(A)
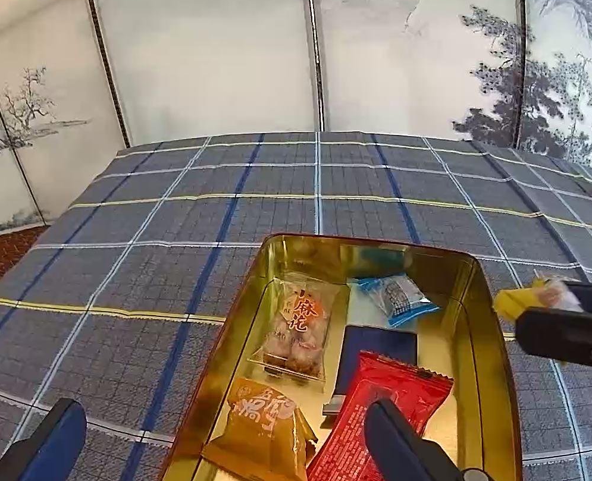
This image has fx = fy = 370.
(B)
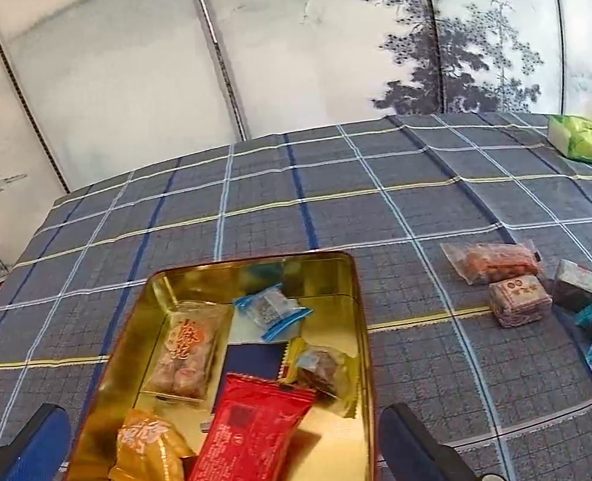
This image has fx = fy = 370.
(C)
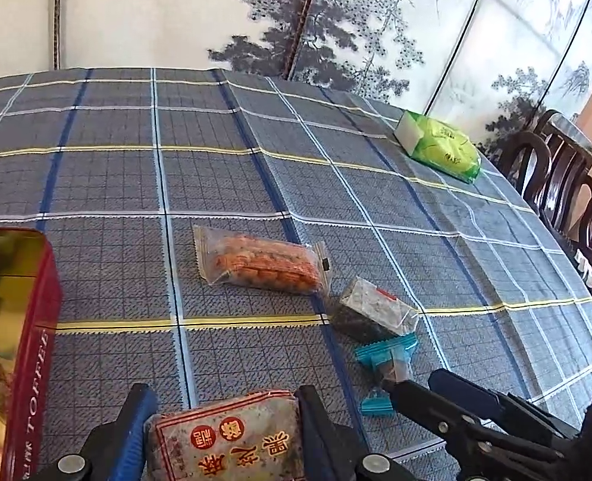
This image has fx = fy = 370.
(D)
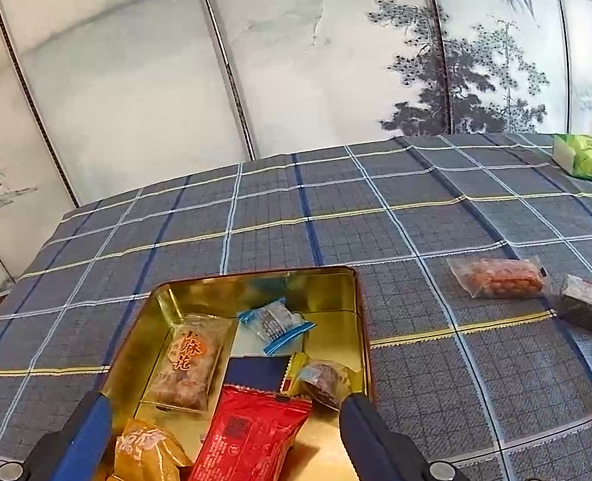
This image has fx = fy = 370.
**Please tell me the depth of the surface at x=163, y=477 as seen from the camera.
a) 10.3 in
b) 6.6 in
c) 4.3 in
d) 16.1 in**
b)

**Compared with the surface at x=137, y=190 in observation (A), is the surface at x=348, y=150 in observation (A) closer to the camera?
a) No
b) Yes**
a)

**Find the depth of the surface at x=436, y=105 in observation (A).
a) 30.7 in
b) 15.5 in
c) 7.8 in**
a)

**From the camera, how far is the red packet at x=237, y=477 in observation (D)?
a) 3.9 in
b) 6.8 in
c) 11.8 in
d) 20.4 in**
b)

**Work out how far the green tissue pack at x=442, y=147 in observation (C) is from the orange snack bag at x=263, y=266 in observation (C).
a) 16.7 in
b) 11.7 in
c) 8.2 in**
a)

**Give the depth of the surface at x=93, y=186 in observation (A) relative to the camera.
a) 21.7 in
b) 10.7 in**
a)

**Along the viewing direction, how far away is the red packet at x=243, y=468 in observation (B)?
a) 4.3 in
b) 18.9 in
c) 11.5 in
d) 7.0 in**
d)

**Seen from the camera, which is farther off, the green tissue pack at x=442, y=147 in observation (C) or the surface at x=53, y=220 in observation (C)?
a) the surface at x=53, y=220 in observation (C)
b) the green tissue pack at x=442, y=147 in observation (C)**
b)

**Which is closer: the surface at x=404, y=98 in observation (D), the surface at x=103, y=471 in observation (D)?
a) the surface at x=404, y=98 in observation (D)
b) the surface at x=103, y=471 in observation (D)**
b)

